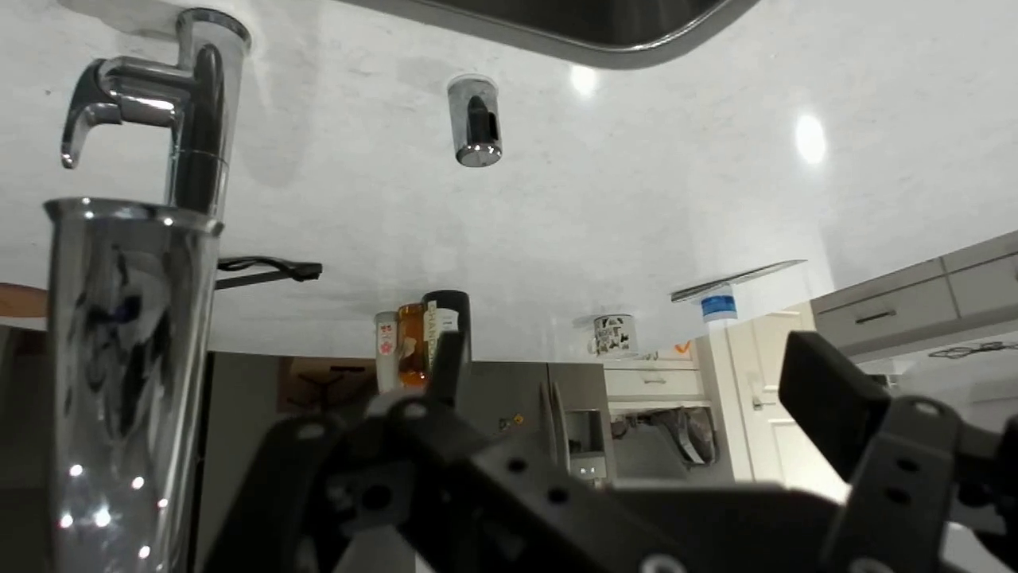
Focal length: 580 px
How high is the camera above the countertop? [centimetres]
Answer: around 32.3 centimeters
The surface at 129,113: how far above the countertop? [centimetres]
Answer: around 8.1 centimeters
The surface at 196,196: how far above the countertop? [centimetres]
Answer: around 14.0 centimeters
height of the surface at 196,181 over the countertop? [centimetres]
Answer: around 12.8 centimeters
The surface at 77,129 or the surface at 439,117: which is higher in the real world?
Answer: the surface at 77,129
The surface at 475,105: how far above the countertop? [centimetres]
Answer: around 2.6 centimeters
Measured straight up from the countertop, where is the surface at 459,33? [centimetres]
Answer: around 0.0 centimeters
